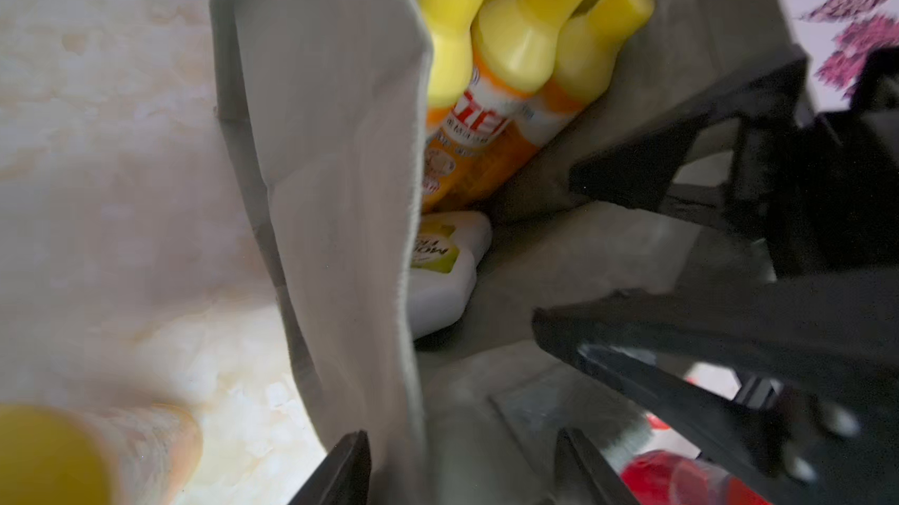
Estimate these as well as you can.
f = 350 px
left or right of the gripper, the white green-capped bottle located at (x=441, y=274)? Left
